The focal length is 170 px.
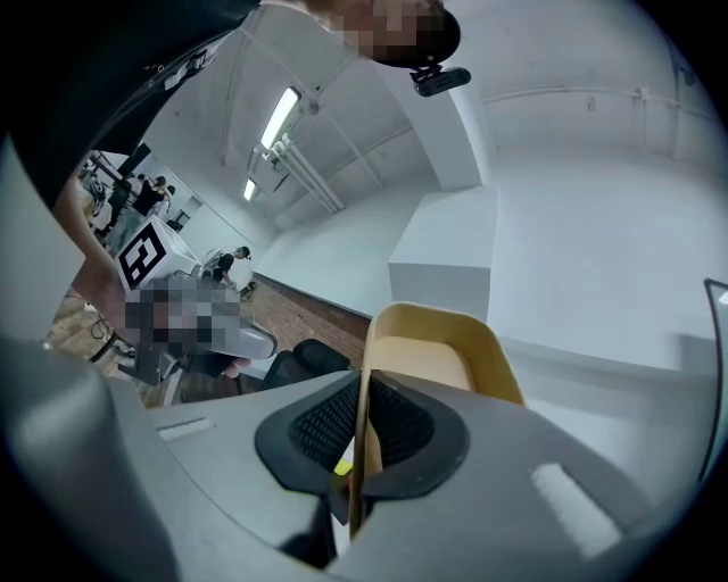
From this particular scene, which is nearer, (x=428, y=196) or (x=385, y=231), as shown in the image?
(x=428, y=196)

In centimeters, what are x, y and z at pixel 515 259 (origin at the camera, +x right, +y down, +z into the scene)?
(61.5, -12.1, 57.2)

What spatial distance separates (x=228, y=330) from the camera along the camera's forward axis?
0.387 feet

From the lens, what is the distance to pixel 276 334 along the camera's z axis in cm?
165.8

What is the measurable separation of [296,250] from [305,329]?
4.965 feet

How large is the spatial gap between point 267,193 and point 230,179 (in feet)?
7.498

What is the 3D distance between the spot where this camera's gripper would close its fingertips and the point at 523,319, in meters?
0.638

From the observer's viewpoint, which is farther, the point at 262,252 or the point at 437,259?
the point at 262,252

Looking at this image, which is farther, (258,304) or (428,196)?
(258,304)

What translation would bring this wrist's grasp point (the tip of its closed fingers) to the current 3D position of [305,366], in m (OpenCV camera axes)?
(-0.335, 0.383, 0.780)

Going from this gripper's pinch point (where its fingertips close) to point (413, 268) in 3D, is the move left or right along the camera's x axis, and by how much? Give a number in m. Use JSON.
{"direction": "right", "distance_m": 0.183}

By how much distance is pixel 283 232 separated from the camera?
434.7cm

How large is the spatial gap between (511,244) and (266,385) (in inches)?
54.82

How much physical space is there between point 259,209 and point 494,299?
5753 mm

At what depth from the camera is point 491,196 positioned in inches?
22.71

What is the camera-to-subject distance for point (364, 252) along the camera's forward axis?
1289 millimetres

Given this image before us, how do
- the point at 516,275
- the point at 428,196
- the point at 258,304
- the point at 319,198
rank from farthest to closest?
the point at 258,304
the point at 319,198
the point at 428,196
the point at 516,275

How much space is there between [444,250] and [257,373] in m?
1.267

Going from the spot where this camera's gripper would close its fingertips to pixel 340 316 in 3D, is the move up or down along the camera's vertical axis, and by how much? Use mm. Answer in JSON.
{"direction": "down", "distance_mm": 149}

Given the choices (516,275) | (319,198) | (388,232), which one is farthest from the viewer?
(319,198)

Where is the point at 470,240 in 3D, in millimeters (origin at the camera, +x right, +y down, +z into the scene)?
(355, -167, 525)

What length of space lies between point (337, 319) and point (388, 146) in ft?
5.878

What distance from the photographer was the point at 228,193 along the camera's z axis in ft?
12.274

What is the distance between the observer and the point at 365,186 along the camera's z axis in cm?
209.4

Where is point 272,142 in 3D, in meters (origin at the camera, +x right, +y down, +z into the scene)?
(-1.244, -1.942, 1.695)

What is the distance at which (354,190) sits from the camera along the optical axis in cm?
222.6

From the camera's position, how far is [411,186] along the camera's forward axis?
150.0cm
